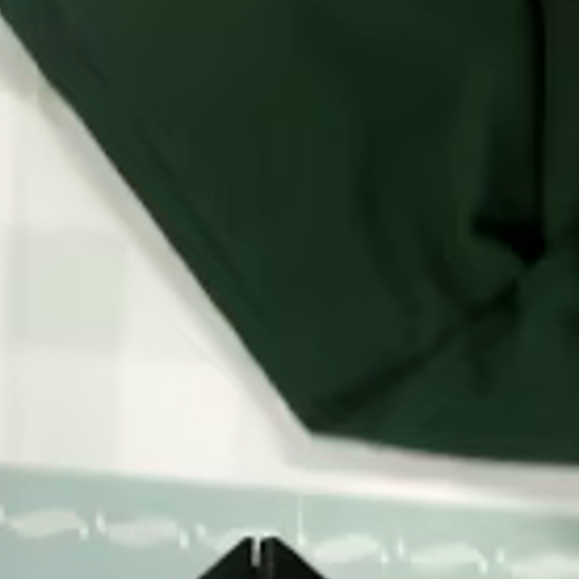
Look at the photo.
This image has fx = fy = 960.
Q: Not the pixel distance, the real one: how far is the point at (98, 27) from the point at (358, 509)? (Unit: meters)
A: 0.187
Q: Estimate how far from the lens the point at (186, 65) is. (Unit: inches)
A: 12.5
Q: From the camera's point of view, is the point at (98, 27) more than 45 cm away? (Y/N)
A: N
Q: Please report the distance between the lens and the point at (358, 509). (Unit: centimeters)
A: 34.4
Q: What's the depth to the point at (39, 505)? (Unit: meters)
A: 0.340
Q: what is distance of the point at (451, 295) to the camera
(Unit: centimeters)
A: 33.1
